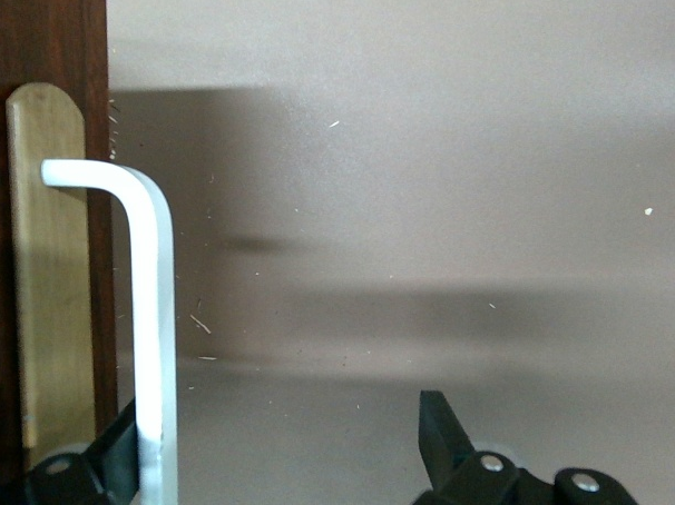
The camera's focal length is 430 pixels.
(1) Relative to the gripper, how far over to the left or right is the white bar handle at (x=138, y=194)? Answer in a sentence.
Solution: The arm's lateral step to align the jaws with the white bar handle at (x=138, y=194) is 4.0cm to the left.
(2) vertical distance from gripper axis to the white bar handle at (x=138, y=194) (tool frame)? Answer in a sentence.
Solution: The gripper's vertical error to the white bar handle at (x=138, y=194), expressed in its own frame, is 7.9cm up.
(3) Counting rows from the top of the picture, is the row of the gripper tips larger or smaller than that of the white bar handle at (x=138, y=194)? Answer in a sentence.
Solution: The row number is larger for the gripper tips.
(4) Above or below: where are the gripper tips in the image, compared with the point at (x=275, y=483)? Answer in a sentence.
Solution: The gripper tips appear above the point at (x=275, y=483) in the image.
